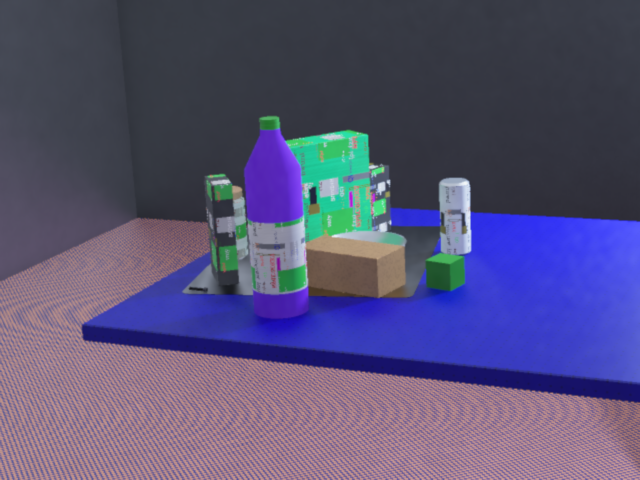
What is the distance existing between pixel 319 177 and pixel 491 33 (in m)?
3.333

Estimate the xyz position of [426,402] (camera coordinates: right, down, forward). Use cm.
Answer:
(33.4, 50.9, 398.9)

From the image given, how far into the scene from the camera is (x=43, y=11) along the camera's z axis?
566.3 cm

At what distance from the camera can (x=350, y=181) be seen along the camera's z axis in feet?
7.638

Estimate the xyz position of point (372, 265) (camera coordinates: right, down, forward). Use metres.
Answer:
(0.085, 0.041, 2.060)

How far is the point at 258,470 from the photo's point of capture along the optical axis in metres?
3.586

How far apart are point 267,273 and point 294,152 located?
0.340 meters

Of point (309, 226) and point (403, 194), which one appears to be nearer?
point (309, 226)

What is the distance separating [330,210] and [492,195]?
341.1 centimetres

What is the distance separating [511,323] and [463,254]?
14.55 inches

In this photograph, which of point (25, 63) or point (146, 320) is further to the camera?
point (25, 63)

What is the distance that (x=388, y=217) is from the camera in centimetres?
245.9

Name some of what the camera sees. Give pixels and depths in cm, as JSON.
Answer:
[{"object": "box", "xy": [354, 266], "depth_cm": 208.2}, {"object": "can", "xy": [455, 216], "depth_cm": 225.5}]

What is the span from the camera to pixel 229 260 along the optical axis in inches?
85.54

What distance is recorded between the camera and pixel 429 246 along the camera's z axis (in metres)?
2.347

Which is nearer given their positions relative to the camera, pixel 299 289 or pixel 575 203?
pixel 299 289

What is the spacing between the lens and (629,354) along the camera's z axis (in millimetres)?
1775

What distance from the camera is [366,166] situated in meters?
2.340
